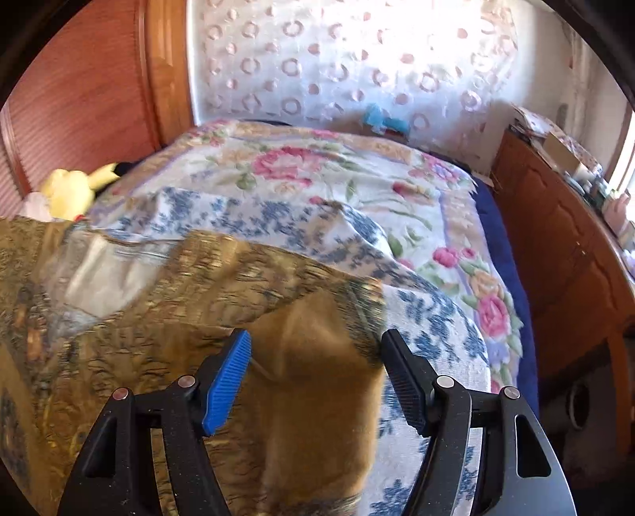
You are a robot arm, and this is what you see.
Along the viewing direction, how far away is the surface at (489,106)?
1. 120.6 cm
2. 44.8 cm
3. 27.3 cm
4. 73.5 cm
1
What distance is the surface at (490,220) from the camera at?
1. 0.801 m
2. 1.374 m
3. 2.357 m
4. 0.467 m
1
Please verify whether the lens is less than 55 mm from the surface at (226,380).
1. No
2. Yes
1
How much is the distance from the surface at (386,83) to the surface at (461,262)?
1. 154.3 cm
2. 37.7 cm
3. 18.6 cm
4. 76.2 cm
1
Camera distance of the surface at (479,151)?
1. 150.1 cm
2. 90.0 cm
1
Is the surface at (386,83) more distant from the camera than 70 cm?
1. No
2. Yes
2
